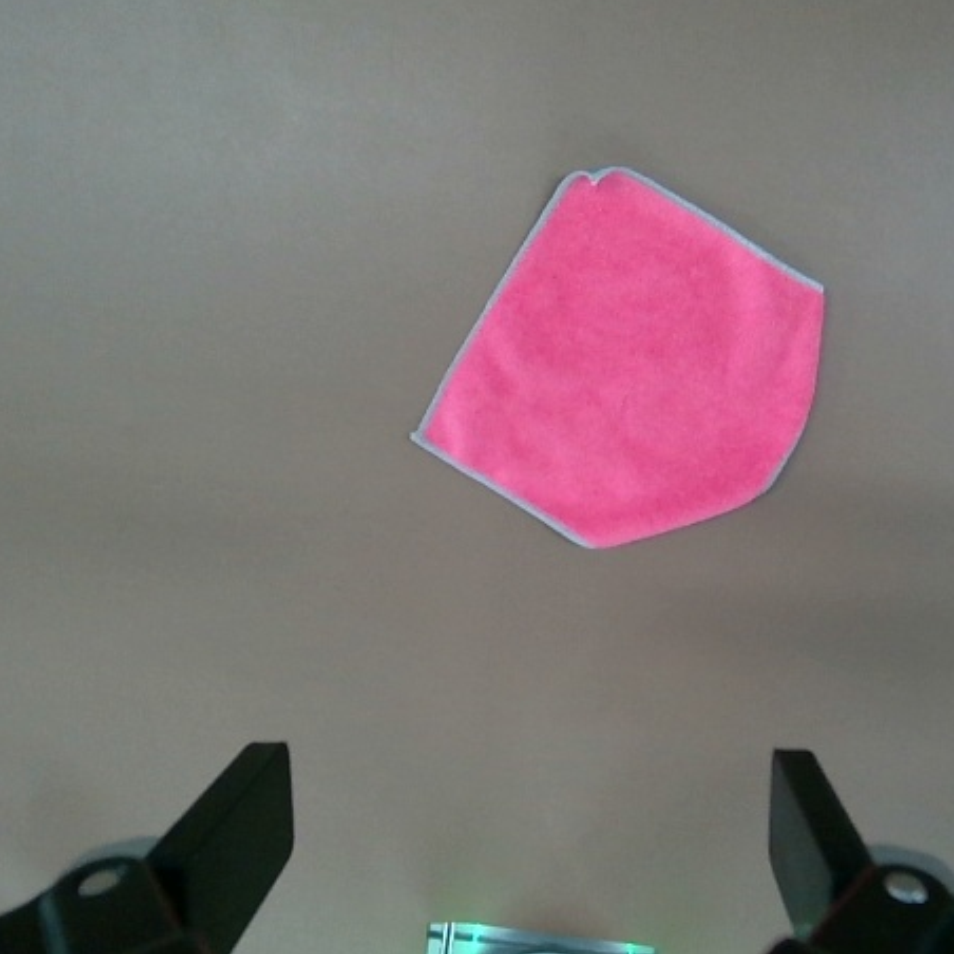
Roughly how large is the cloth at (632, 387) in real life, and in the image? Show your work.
Physical span ≈ 24.2 cm
Opposite edges: (549, 523), (729, 230)
Span in the image = sqrt((729 - 549)^2 + (523 - 230)^2) = 344 px
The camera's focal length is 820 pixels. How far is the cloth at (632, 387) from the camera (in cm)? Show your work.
Distance from the camera = focal length * physical span / span in the image = 820 * 24.2 / 344 = 57.7 cm
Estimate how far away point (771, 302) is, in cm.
56.3
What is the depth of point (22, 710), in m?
0.641
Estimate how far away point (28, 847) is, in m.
0.672
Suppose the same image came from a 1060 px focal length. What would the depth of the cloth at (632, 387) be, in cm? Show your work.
Distance from the camera = focal length * physical span / span in the image = 1060 * 24.2 / 344 = 74.6 cm
